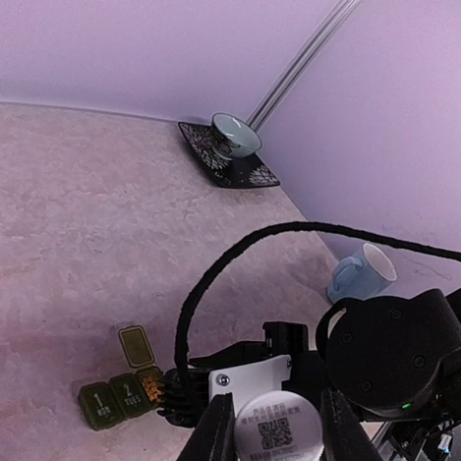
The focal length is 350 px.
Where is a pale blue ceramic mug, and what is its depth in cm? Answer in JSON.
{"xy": [364, 274], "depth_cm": 54.8}
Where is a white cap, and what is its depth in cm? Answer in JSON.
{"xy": [278, 425], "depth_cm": 8.1}
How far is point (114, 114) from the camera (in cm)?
61.9
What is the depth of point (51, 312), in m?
0.29
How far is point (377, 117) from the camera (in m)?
0.73
